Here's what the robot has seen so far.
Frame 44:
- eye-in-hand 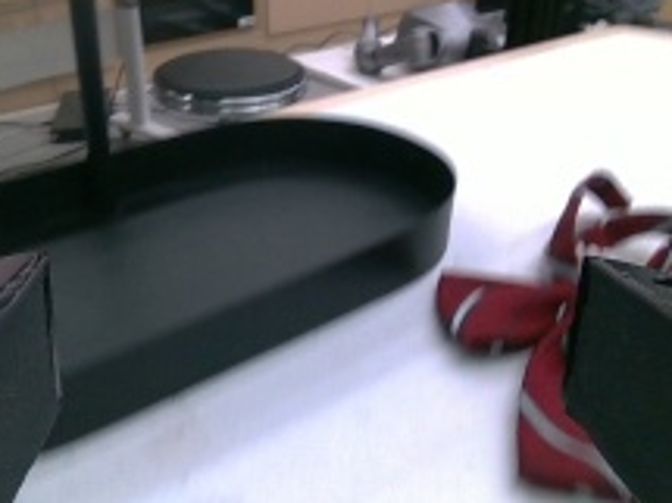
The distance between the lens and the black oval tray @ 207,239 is 33.3 cm.
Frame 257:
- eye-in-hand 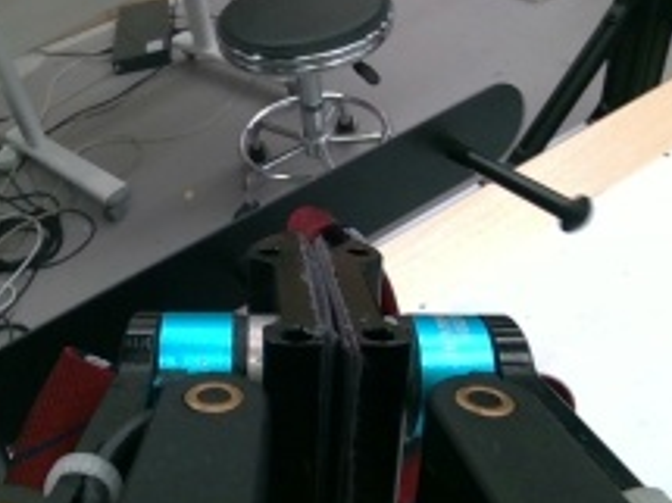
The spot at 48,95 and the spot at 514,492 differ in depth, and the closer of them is the spot at 514,492.
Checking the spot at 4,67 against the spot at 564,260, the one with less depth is the spot at 564,260.
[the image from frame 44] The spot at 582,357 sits 10.6 cm from the camera.
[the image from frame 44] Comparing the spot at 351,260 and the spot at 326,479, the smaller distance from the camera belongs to the spot at 326,479.
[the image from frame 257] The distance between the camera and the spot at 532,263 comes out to 40.7 cm.
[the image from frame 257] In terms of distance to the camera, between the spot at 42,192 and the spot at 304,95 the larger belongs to the spot at 42,192.
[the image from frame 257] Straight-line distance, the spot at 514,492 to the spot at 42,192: 176.2 cm.
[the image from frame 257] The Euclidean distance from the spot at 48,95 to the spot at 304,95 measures 107.5 cm.
